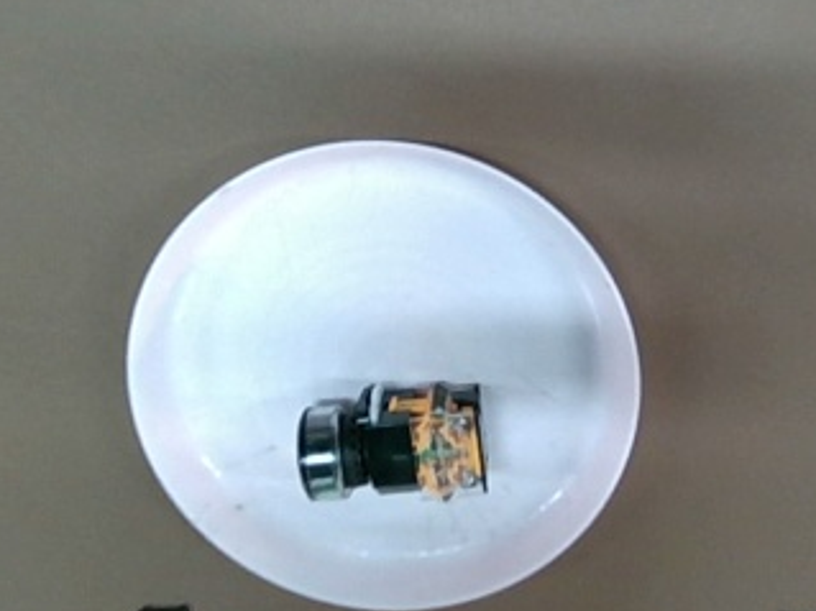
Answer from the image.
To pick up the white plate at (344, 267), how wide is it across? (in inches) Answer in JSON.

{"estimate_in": 7.2}

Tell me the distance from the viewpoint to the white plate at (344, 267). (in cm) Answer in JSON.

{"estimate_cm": 36.1}

